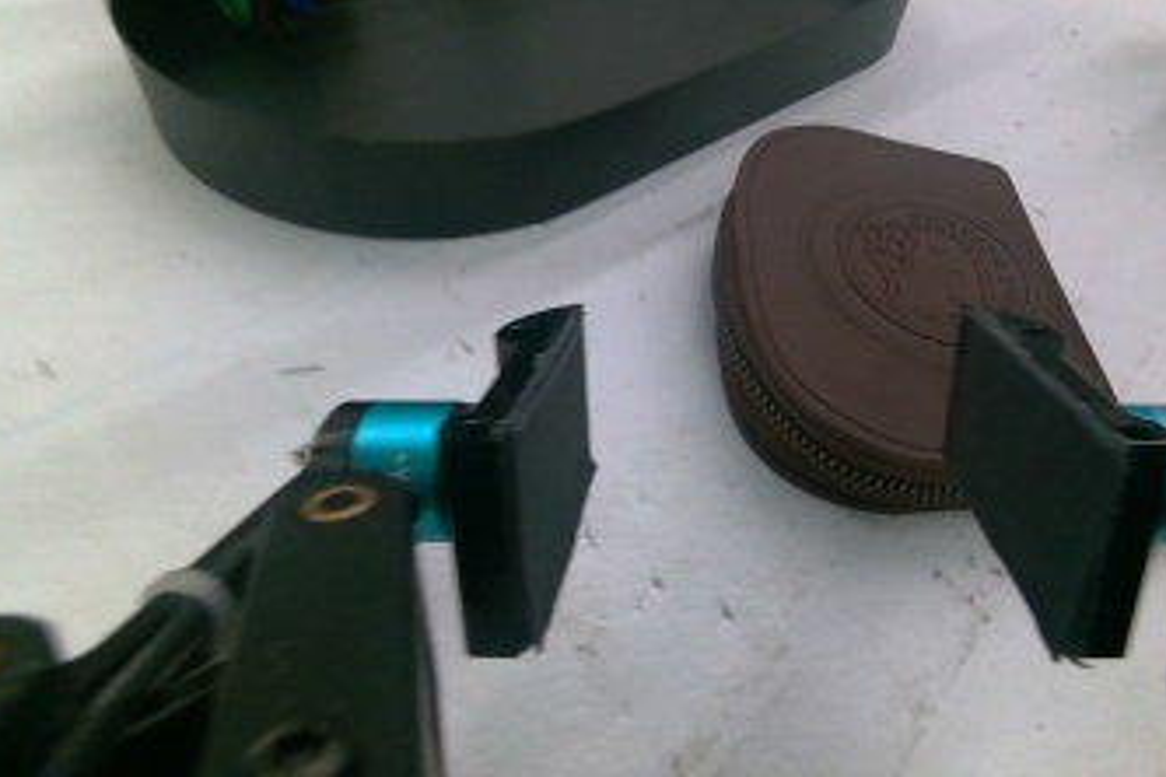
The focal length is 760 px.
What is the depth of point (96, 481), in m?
0.14
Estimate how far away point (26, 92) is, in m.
0.21
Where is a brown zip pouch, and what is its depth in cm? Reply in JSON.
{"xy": [877, 232], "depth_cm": 18.2}
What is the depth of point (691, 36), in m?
0.29
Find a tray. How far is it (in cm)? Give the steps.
Location: (509, 71)
Endpoints: (142, 90), (825, 84)
Size in the image = sqrt((825 - 142)**2 + (90 - 84)**2) = 683 px
Actual size ~ 20.6 cm
Depth = focal length * actual size / size in the image = 760 * 20.6 / 683 = 22.9 cm
